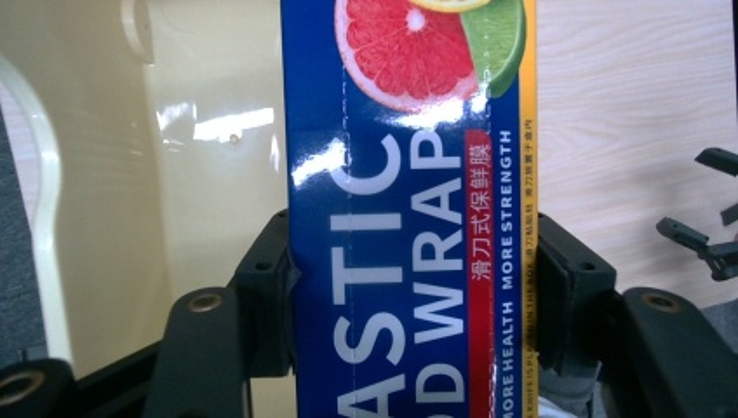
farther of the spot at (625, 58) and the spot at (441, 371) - The spot at (625, 58)
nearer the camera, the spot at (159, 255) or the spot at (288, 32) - The spot at (288, 32)
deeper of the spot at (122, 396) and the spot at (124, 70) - The spot at (124, 70)
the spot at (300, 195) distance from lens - 80mm
